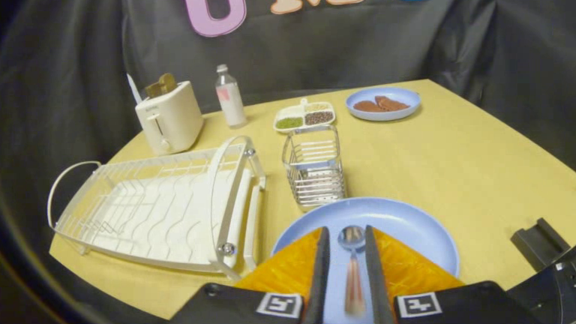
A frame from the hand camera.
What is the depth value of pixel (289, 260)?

Estimated at 11.3 cm.

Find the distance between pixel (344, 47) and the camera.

Its depth is about 78.8 cm.

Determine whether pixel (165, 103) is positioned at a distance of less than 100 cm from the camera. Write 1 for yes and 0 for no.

1

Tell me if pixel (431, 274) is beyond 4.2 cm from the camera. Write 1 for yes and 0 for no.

1

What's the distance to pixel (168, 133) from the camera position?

59.0 cm, roughly.

